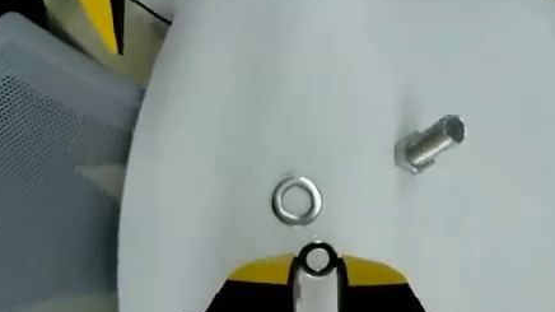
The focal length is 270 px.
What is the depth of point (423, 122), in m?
0.21
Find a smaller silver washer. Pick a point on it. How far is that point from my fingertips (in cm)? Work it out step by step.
Where the fingertips would meet: at (314, 264), depth ≈ 12.5 cm
Smaller silver washer: at (301, 182), depth ≈ 19.3 cm
Ahead = object depth - fingertip depth = 19.3 - 12.5 = 6.8 cm
Right of the fingertips ≈ -0.8 cm
Down from the fingertips ≈ -3.2 cm
Distance = √(ahead² + right² + down²) = √(6.8² + (-0.8)² + (-3.2)²) = 7.6 cm
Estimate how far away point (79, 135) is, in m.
0.17
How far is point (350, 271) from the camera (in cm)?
9.5
